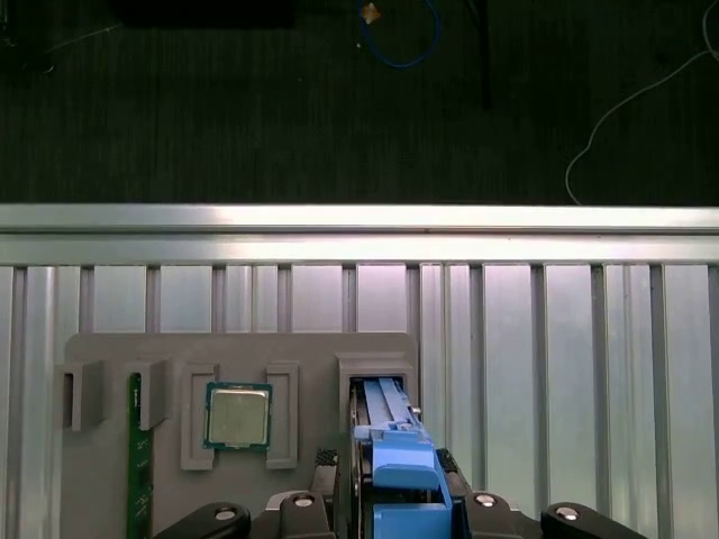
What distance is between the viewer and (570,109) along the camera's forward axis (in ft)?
3.710

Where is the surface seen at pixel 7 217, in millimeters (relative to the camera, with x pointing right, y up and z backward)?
(-211, 34, -263)

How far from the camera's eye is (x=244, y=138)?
3.529 ft

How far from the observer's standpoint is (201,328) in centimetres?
26.7

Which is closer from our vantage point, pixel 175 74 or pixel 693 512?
pixel 693 512

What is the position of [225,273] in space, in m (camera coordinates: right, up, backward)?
(-0.082, 0.001, -0.271)

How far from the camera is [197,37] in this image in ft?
3.535

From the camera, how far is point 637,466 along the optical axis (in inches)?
10.93

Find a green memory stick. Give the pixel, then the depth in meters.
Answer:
[137, 472], 0.240 meters

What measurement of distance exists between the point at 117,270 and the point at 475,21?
3.813ft

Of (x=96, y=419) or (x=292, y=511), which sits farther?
(x=96, y=419)

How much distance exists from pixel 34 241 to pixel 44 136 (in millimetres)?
1027

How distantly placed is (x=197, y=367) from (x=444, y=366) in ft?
0.480

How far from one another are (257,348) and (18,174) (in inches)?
44.64

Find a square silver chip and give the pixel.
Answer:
(237, 413)

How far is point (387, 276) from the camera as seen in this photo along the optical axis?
0.275 m

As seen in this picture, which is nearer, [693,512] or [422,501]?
[422,501]

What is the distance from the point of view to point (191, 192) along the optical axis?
106.7cm

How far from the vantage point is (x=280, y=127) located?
1.081 metres
